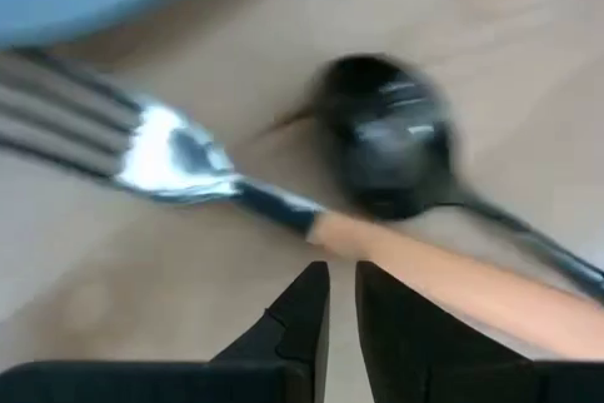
<question>If someone accidentally deleted half the image and the handle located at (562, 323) vanished, which half went, left or right?</question>
<answer>right</answer>
<question>If the gripper swept sideways toward the handle, which of its sides, left or right, would the gripper reach first, as seen from the camera?</question>
<answer>left</answer>
